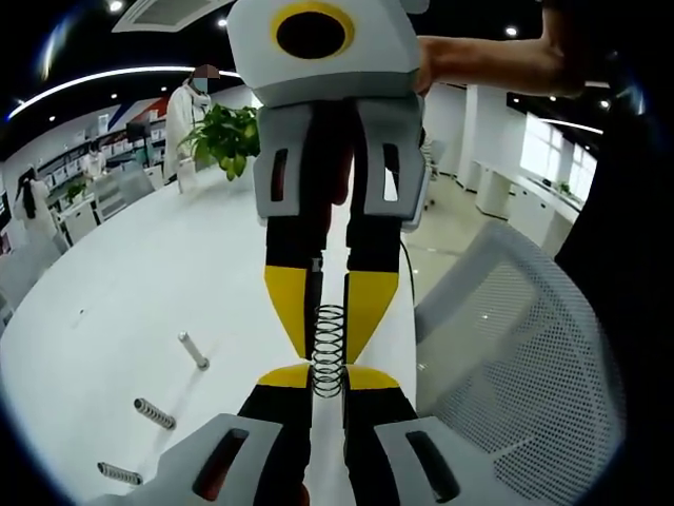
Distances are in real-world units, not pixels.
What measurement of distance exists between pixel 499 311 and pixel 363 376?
0.194 meters

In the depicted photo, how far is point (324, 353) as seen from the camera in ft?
0.334

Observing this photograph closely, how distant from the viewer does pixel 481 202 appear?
9.647 ft

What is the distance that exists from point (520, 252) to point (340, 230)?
0.357 m

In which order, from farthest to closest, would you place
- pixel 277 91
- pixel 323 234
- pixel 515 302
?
pixel 515 302 → pixel 323 234 → pixel 277 91

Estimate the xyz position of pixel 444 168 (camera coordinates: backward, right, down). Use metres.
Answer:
(-4.535, 2.742, -2.294)

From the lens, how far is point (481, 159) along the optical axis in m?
3.360

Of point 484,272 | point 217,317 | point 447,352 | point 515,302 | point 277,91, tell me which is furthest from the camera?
point 217,317

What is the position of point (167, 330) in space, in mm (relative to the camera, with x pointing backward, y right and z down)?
(-237, -225, 93)

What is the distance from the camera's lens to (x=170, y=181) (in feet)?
3.737

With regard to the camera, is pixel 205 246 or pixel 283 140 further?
pixel 205 246

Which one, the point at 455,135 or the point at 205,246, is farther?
the point at 455,135

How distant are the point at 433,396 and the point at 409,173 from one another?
0.275m

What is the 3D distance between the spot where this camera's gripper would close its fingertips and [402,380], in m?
0.134

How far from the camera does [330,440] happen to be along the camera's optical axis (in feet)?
0.506

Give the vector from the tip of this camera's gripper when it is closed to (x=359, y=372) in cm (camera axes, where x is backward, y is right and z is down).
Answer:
(2.3, 0.9, -0.9)

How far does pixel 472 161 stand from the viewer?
3456 millimetres

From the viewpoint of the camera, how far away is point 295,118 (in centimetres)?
8.9

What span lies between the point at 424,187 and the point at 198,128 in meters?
0.788

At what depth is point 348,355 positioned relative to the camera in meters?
0.094

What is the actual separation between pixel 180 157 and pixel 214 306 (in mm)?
1380

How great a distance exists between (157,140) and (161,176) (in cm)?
240.0

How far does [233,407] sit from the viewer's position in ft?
0.563

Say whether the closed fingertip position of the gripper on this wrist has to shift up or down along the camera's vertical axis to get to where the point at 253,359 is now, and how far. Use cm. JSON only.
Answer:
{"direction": "down", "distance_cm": 4.9}

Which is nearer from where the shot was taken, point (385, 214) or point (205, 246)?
point (385, 214)

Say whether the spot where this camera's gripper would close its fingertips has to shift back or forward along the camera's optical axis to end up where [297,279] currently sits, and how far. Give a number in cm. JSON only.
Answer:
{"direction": "back", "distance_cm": 2.2}

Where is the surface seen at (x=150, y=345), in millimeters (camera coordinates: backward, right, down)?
(-211, -244, 110)
